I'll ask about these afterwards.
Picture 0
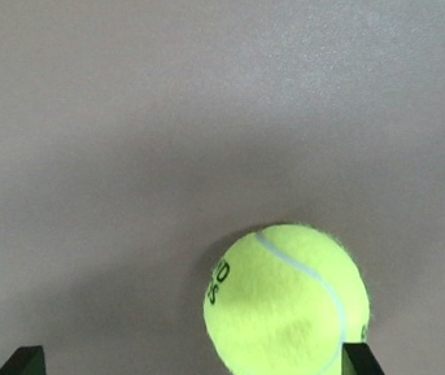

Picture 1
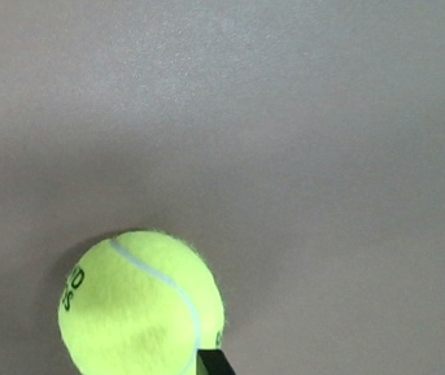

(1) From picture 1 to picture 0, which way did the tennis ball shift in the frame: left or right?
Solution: Right
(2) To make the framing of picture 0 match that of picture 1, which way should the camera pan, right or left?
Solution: Right
